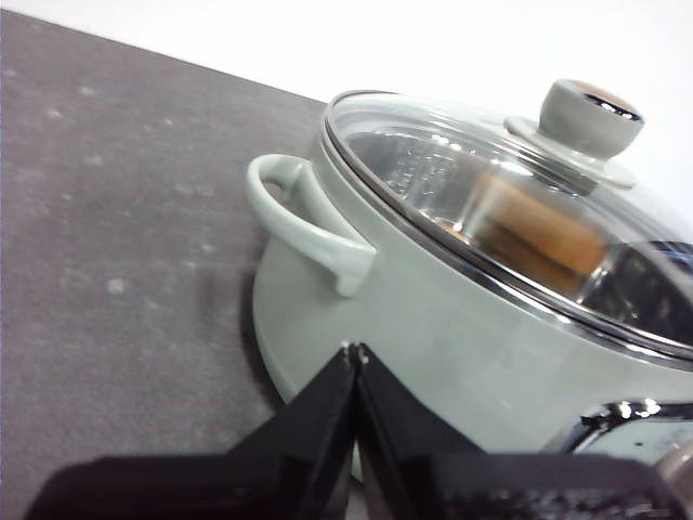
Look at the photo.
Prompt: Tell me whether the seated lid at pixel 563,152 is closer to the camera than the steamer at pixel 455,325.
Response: no

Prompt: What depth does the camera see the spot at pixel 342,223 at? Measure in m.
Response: about 0.195 m

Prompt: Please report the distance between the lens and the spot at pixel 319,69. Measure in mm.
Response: about 752 mm

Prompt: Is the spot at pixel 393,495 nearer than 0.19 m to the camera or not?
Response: yes

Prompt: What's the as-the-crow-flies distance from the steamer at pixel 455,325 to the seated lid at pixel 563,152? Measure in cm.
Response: about 10.9 cm

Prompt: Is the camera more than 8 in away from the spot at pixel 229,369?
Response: yes

